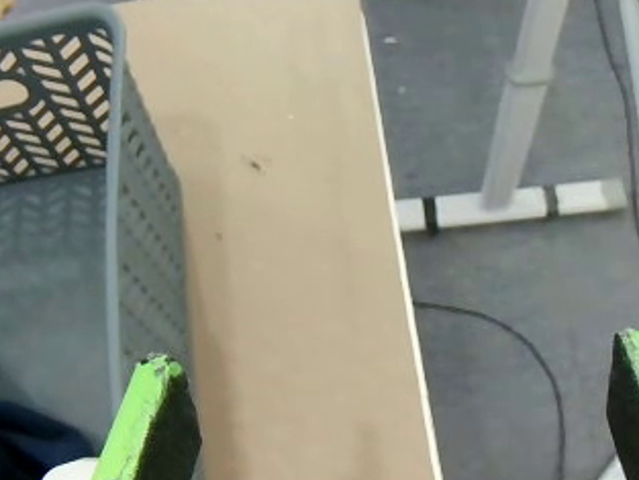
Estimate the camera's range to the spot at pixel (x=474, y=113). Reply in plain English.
I'd estimate 125.3 centimetres.
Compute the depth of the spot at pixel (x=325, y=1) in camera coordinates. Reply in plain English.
49.7 centimetres.
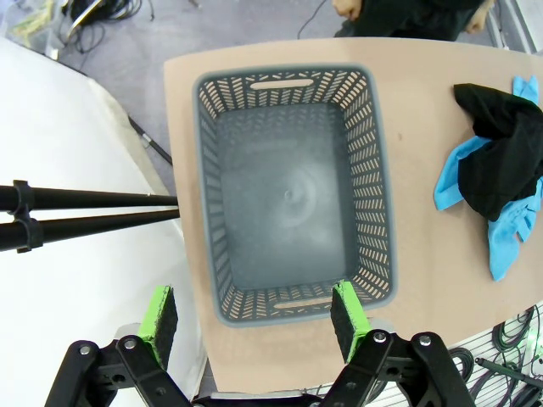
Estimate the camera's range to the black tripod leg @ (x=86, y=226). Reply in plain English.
I'd estimate 35.2 centimetres.
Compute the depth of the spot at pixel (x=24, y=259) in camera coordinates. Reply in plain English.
43.0 centimetres.
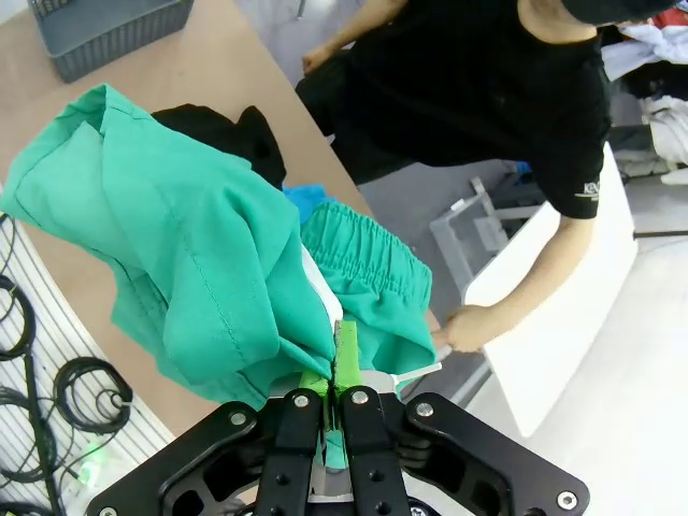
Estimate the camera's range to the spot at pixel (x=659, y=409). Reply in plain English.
I'd estimate 125.2 centimetres.
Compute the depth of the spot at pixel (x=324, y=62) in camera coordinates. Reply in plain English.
87.4 centimetres.
